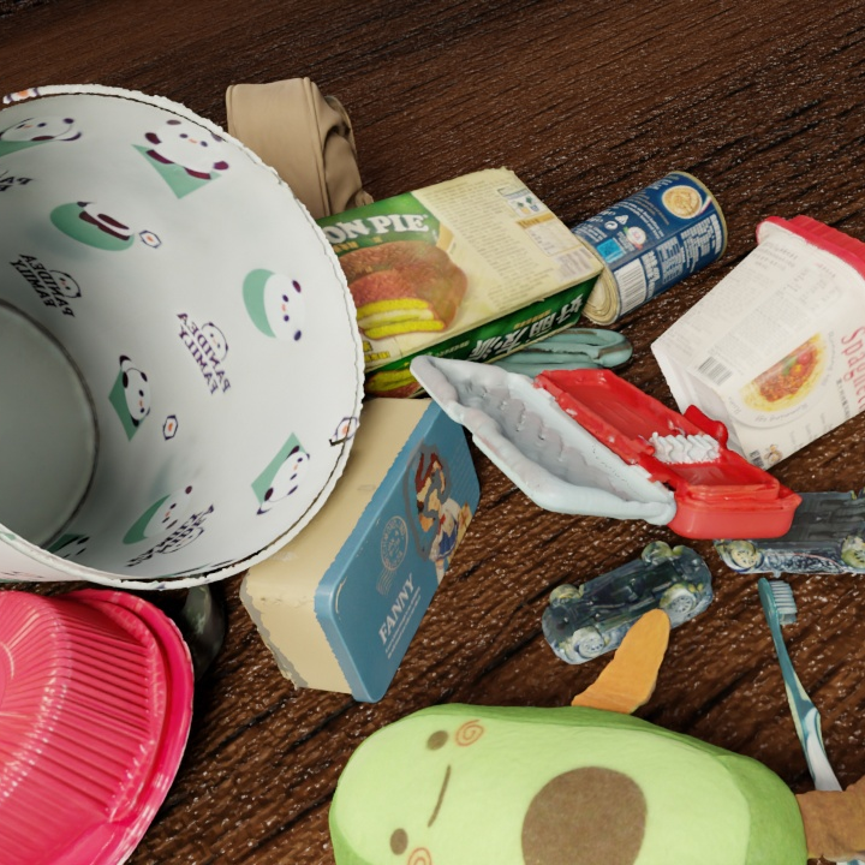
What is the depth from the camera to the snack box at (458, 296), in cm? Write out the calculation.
Edge pixels: (358, 329), (599, 260)
Actual size across the line of sight ≈ 16.3 cm
Size in pixels = √((599 − 358)² + (329 − 260)²) = 251 px
Focal length ≈ 1100 px
Distance from the camera = focal length × actual size ÷ size in pixels = 1100 × 16.3 ÷ 251 = 71.4 cm
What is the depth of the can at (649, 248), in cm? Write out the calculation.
Edge pixels: (584, 310), (725, 222)
Actual size across the line of sight ≈ 12.4 cm
Size in pixels = √((725 − 584)² + (310 − 222)²) = 166 px
Distance from the camera = focal length × actual size ÷ size in pixels = 1100 × 12.4 ÷ 166 = 82.2 cm
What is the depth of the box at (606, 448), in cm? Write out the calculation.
Edge pixels: (412, 364), (799, 502)
Actual size across the line of sight ≈ 22.3 cm
Size in pixels = √((799 − 412)² + (502 − 364)²) = 411 px
Distance from the camera = focal length × actual size ÷ size in pixels = 1100 × 22.3 ÷ 411 = 59.7 cm
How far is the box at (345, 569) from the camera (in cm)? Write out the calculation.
Edge pixels: (432, 403), (291, 681)
Actual size across the line of sight ≈ 17.1 cm
Size in pixels = √((432 − 291)² + (681 − 403)²) = 312 px
Distance from the camera = focal length × actual size ÷ size in pixels = 1100 × 17.1 ÷ 312 = 60.3 cm
